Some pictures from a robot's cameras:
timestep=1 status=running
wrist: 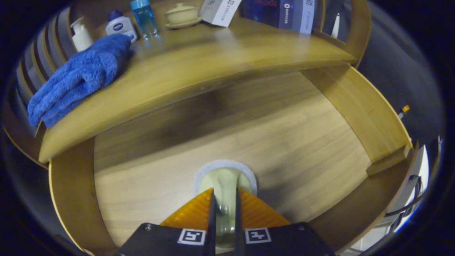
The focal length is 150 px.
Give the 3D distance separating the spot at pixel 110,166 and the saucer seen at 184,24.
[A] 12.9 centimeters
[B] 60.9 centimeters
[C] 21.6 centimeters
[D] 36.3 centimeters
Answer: D
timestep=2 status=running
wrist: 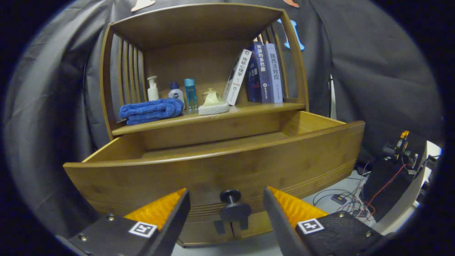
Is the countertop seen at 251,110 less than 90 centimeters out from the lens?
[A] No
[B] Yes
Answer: B
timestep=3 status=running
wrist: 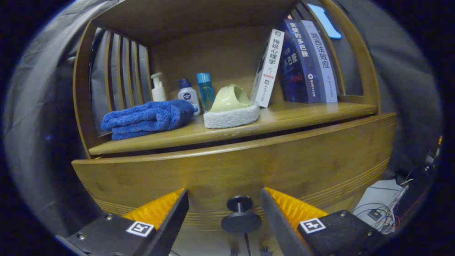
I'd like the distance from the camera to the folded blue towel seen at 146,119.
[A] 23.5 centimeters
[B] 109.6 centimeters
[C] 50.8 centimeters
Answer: A
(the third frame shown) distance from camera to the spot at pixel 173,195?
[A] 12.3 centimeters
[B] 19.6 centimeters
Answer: A
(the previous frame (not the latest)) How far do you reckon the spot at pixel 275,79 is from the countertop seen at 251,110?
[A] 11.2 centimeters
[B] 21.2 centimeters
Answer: B
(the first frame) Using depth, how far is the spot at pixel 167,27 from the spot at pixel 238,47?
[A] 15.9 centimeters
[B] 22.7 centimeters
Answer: B
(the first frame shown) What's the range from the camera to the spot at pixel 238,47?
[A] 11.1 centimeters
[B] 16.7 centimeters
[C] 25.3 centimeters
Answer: B
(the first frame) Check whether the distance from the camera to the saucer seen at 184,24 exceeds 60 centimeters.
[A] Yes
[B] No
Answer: B
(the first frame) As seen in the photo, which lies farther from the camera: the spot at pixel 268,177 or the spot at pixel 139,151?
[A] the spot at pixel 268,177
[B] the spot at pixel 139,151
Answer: B
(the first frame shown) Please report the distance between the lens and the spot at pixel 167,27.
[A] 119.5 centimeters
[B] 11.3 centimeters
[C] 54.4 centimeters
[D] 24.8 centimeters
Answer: D
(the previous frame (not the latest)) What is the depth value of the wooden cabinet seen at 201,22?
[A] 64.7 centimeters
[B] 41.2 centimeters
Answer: B
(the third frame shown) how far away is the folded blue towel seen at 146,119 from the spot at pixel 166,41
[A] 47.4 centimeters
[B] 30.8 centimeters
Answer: A
